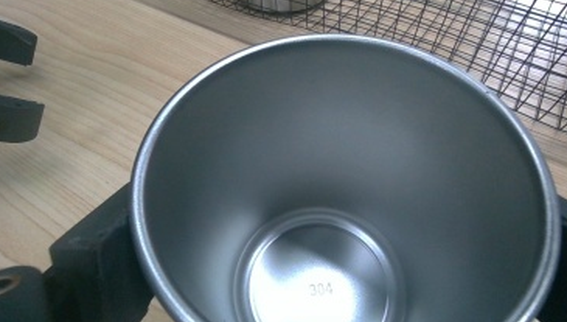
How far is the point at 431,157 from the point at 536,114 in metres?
0.17

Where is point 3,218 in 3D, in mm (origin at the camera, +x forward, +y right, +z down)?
(186, -150, 31)

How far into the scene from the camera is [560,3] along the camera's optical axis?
0.27 m

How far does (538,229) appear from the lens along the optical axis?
0.209 feet

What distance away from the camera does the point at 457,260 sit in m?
0.08

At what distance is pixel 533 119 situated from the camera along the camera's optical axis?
20.5cm

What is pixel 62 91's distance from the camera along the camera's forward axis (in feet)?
0.80

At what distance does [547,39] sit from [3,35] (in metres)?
0.39

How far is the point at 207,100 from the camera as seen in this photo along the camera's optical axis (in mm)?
84

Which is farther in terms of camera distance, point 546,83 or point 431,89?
point 546,83

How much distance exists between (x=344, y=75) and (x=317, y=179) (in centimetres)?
3.6

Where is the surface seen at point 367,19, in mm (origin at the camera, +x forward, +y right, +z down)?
(277, 69, -117)

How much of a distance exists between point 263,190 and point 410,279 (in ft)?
0.17

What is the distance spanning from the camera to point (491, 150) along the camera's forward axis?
7.8 cm

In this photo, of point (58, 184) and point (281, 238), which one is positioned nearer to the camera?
point (281, 238)

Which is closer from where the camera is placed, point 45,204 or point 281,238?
point 281,238

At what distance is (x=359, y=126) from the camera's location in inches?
3.85

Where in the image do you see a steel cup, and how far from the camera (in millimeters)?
(342, 206), 118 millimeters
